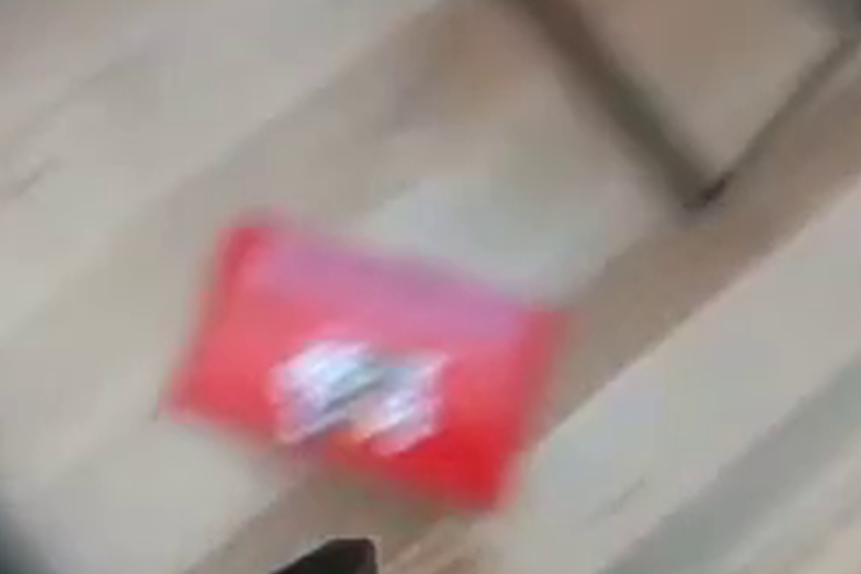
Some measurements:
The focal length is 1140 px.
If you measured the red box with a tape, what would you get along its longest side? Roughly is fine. Roughly 7 centimeters.
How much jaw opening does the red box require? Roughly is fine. The red box: about 4 centimeters.
